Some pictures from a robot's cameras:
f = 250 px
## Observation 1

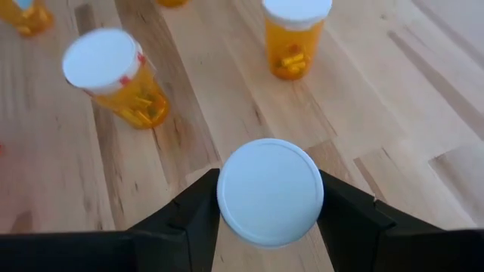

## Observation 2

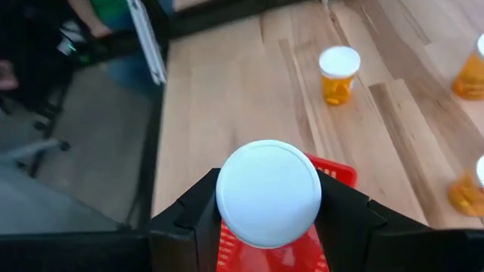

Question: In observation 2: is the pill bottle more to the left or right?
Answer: Right.

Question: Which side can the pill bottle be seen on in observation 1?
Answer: Left.

